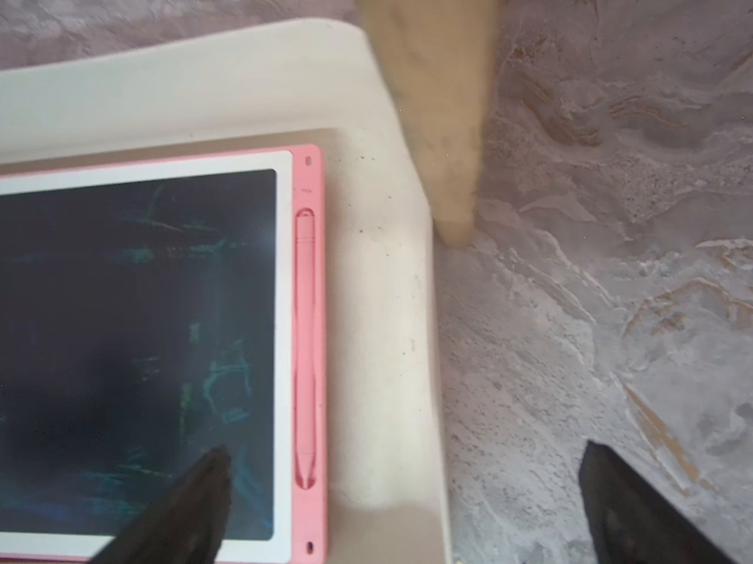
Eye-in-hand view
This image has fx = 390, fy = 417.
What's the lateral misalignment of the tablet at (x=90, y=331) relative to the jaws?
Left: 17.4 cm
